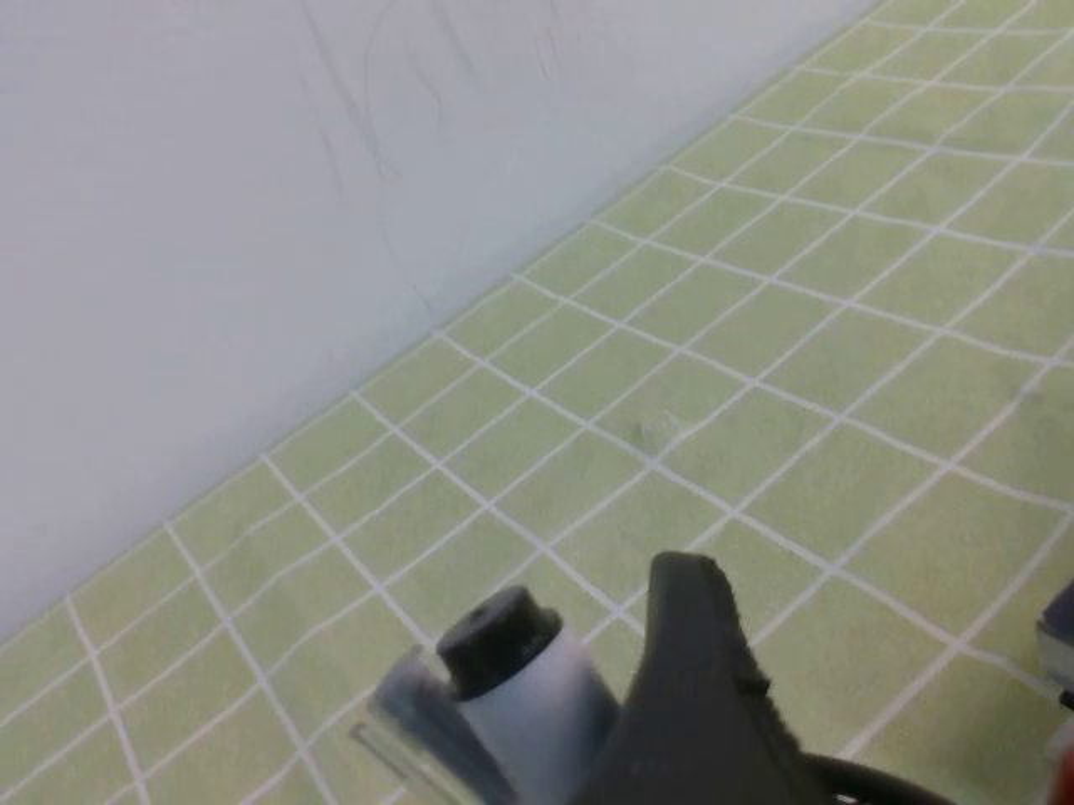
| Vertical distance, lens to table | 220 mm |
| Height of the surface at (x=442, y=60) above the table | 98 mm |
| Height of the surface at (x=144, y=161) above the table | 129 mm |
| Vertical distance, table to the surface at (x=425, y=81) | 95 mm |
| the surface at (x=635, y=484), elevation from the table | 0 mm |
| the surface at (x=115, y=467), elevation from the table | 32 mm |
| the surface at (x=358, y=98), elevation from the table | 104 mm |
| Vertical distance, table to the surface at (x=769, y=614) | 0 mm |
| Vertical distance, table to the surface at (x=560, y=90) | 57 mm |
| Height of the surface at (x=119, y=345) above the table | 74 mm |
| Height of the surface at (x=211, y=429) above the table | 20 mm |
